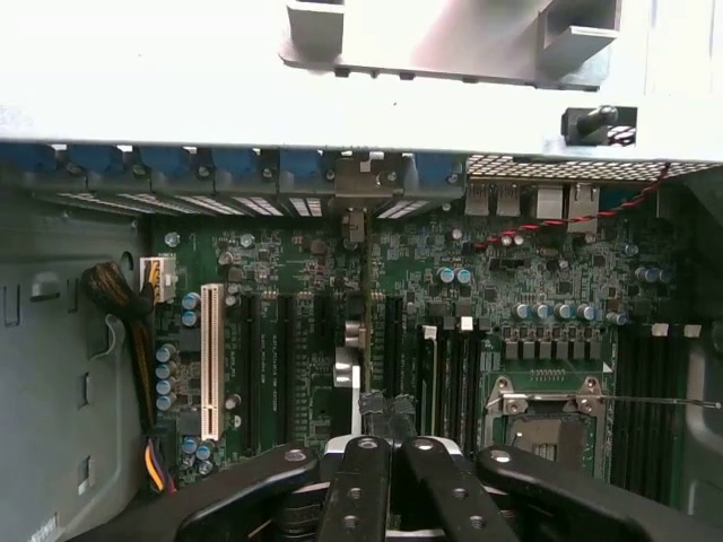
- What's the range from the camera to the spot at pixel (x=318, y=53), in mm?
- The camera is 267 mm from the spot at pixel (x=318, y=53).
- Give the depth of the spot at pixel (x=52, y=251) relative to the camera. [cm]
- The camera is 17.0 cm from the spot at pixel (x=52, y=251).
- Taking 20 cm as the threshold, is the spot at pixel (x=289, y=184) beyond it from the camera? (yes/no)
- No.
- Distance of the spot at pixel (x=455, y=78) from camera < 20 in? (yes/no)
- Yes.
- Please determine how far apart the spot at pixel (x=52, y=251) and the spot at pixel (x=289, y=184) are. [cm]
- About 10.1 cm apart.
